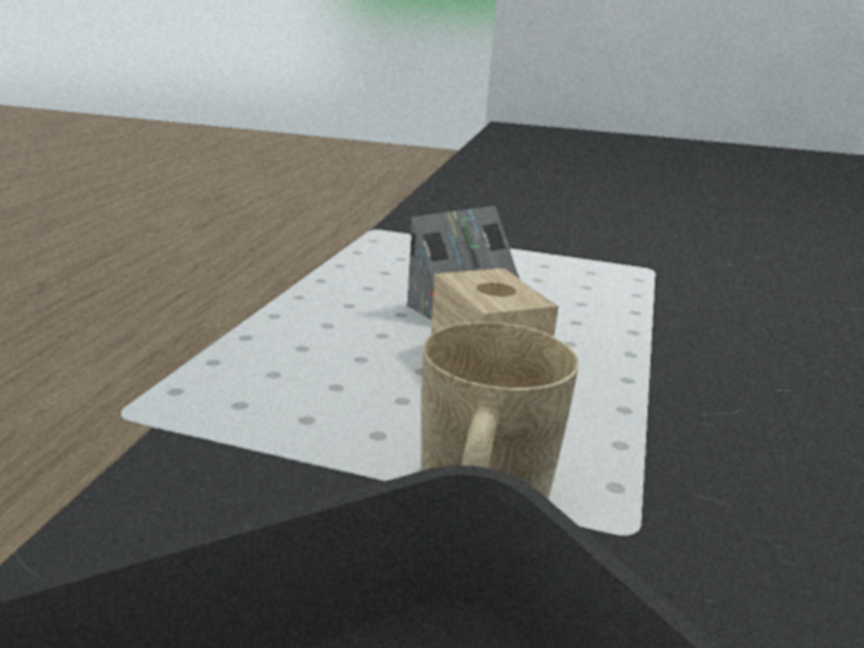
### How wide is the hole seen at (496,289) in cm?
approx. 2.6 centimetres

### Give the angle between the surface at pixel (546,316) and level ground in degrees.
approx. 90 deg

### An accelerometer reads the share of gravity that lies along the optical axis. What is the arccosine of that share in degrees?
approx. 67 deg

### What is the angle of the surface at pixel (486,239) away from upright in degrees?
approx. 37 deg

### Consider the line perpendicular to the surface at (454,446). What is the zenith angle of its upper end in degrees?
approx. 87 deg

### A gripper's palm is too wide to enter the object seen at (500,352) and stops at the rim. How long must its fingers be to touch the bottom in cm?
approx. 6.7 centimetres

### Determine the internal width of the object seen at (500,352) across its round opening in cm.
approx. 6.8 centimetres

